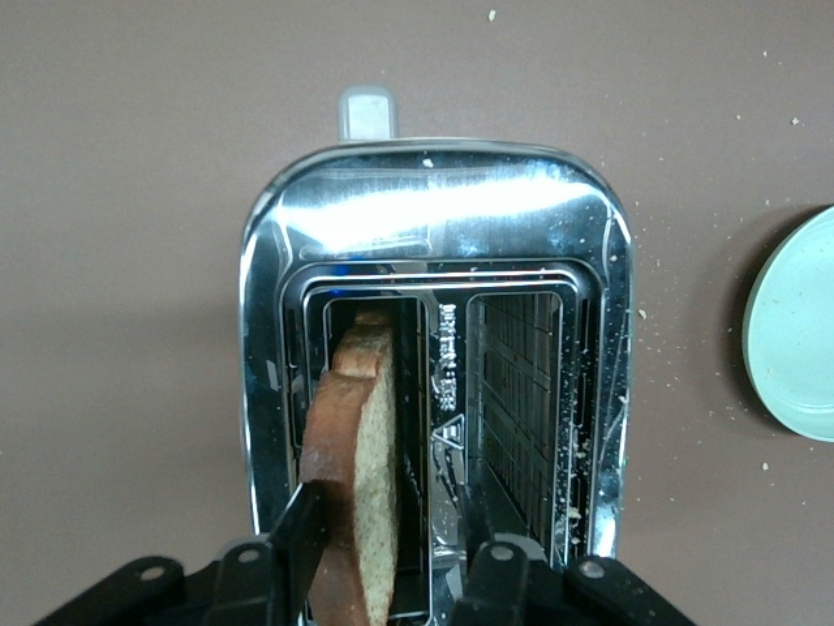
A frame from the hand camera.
<question>What planar nudge makes the fingers point straight at the bread slice at 355,464?
1: left by 0.01 m; up by 0.02 m
2: left by 0.01 m; down by 0.02 m</question>
<answer>1</answer>
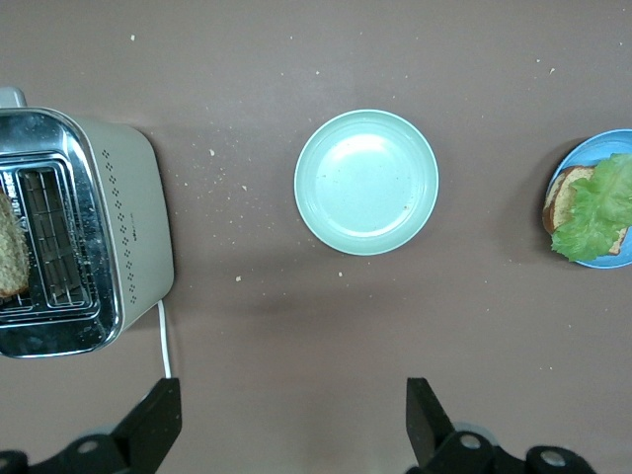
<question>What planar nudge makes the fingers point straight at the toaster at 118,227?
1: right by 0.20 m; down by 0.06 m
2: left by 0.20 m; down by 0.06 m
3: right by 0.20 m; up by 0.06 m
4: left by 0.20 m; up by 0.06 m</question>
<answer>4</answer>
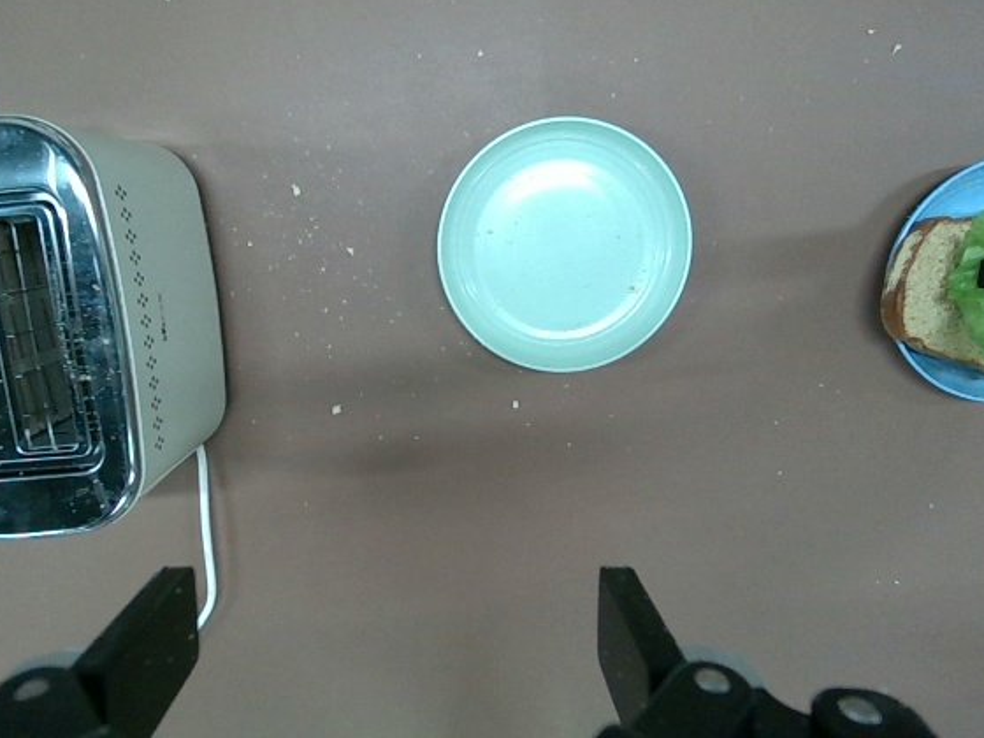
<question>What planar nudge makes the fingers point straight at the mint-green plate at 566,243?
1: right by 0.11 m; down by 0.09 m
2: left by 0.11 m; down by 0.09 m
3: left by 0.11 m; up by 0.09 m
4: right by 0.11 m; up by 0.09 m</question>
<answer>4</answer>
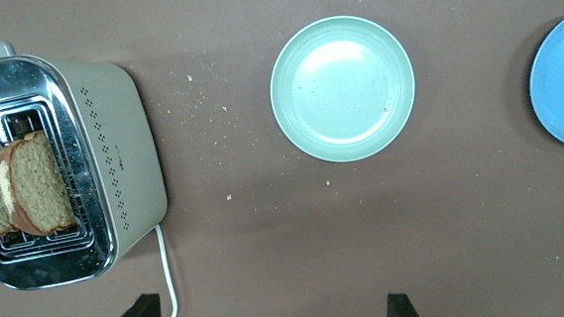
<question>What planar nudge makes the fingers point straight at the beige toaster at 118,162?
1: left by 0.20 m; down by 0.03 m
2: right by 0.20 m; up by 0.03 m
3: left by 0.20 m; up by 0.03 m
4: right by 0.20 m; down by 0.03 m</question>
<answer>3</answer>
